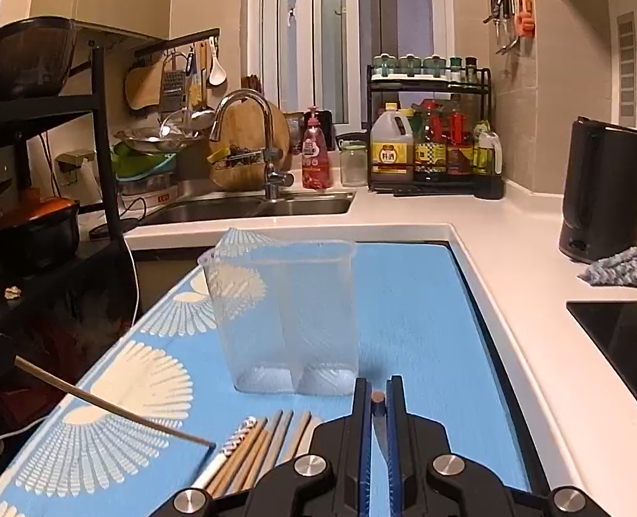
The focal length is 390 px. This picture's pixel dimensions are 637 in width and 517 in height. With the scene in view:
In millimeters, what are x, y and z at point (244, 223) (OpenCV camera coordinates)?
(-179, -86, 923)

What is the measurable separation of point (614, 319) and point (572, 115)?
0.63m

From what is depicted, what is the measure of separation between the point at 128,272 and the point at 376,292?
672 mm

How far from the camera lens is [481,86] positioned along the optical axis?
109.8cm

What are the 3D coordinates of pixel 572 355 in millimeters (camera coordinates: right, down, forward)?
(251, 94, 318)

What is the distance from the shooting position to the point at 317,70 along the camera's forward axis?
1366 mm

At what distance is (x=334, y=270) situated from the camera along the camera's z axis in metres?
0.35

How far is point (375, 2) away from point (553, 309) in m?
1.32

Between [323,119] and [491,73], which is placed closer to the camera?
[491,73]

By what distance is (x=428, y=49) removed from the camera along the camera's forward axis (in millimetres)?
1261

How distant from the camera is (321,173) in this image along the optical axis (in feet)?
4.27

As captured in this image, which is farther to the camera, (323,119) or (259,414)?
(323,119)

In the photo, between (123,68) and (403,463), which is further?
(123,68)

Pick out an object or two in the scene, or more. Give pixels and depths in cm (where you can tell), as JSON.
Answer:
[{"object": "clear two-compartment container", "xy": [286, 317]}, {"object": "black kettle", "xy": [598, 185], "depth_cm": 48.8}]

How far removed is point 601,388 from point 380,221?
2.026 feet

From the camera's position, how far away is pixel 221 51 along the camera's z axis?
129.2 centimetres

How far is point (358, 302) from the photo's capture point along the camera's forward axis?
0.58 metres

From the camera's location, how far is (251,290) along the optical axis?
1.215 ft
